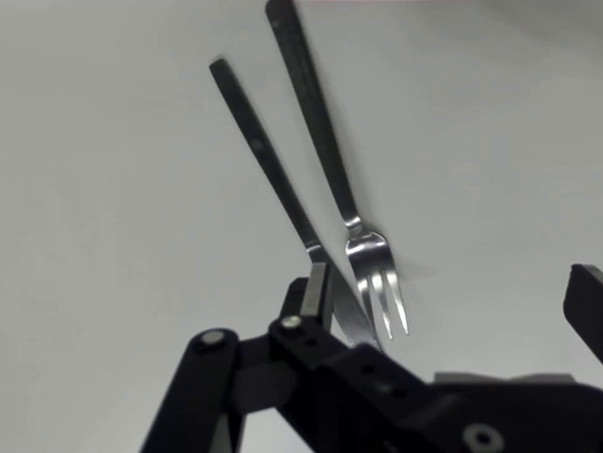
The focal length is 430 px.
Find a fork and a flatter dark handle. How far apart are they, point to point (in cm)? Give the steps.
Fork: at (372, 265), depth ≈ 25.1 cm
Flatter dark handle: at (235, 99), depth ≈ 23.7 cm
Gap in the image plane ≈ 12.0 cm
Depth gap = 25.1 - 23.7 = 1.4 cm
Straight-line distance = sqrt(gap in the image plane^2 + depth gap^2) = sqrt(12.0^2 + 1.4^2) = 12.1 cm
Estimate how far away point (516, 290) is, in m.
0.243
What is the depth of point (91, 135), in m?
0.256
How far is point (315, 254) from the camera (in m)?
0.255
